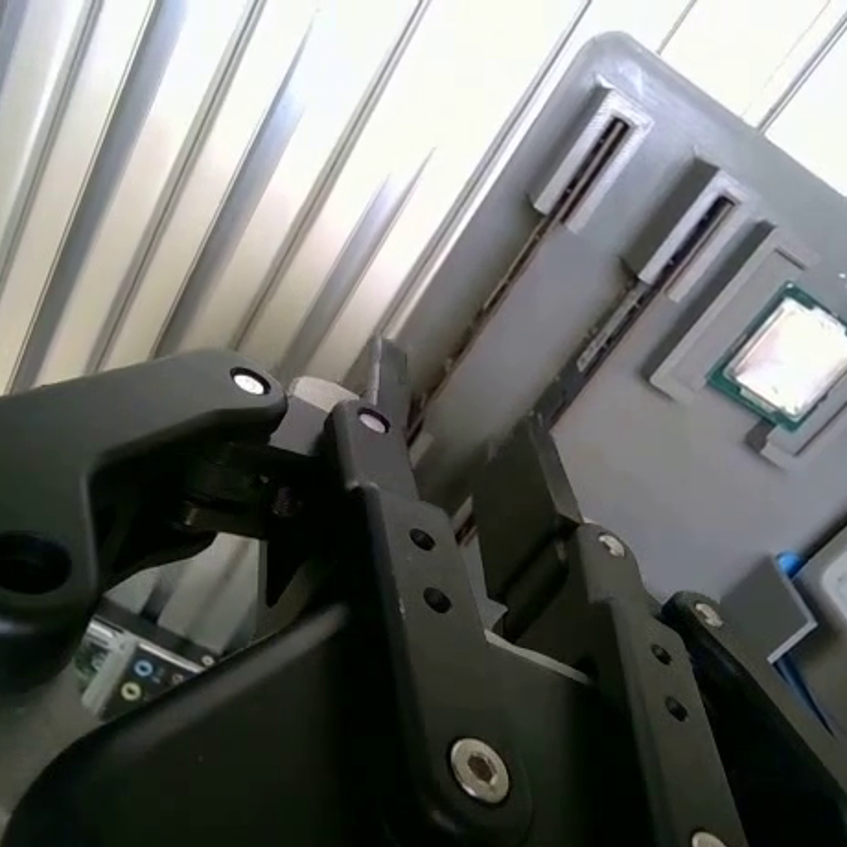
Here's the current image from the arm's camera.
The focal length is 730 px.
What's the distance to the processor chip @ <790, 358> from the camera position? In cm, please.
about 22.3cm
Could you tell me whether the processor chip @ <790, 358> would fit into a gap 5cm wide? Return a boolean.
true
